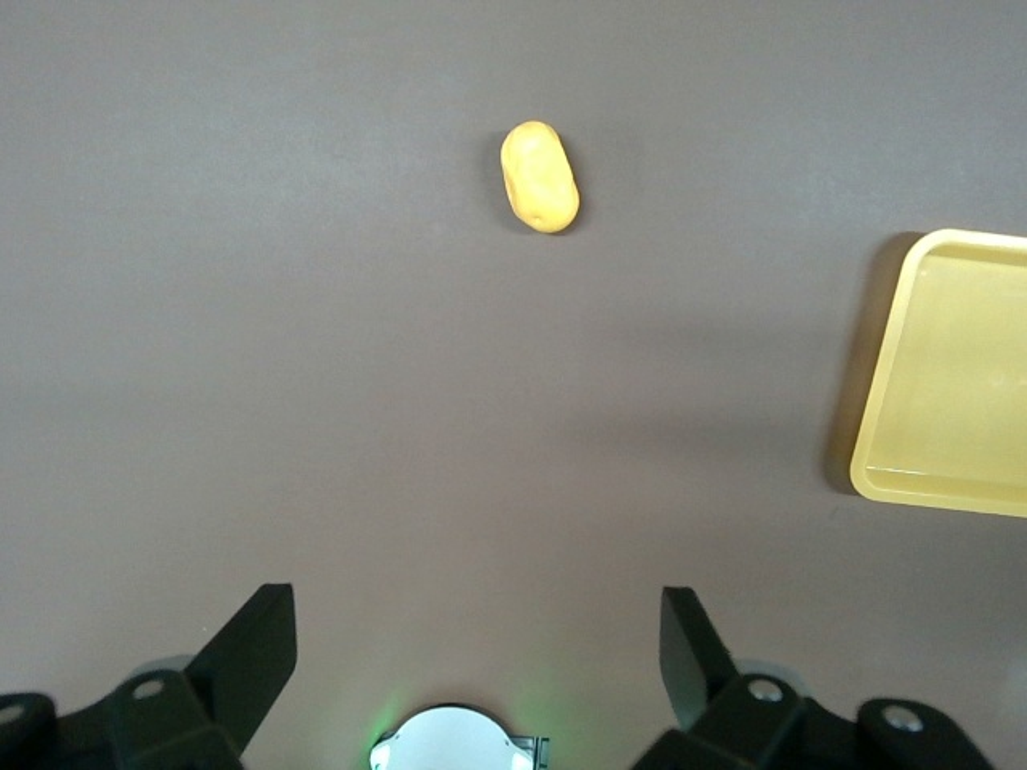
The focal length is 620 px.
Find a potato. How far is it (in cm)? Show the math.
Location: (539, 177)
Edges: (520, 123), (556, 233)
Size in the image = √((556 - 520)² + (233 - 123)²) = 116 px
Physical size ≈ 9.4 cm
Depth = focal length · physical size / size in the image = 620 · 9.4 / 116 = 50.2 cm
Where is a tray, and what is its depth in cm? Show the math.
Location: (949, 376)
Edges: (936, 507), (966, 232)
Size in the image = √((966 - 936)² + (507 - 232)²) = 277 px
Physical size ≈ 26.6 cm
Depth = focal length · physical size / size in the image = 620 · 26.6 / 277 = 59.5 cm
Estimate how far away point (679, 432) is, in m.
0.619
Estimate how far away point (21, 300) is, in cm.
60.7
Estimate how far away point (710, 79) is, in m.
0.545
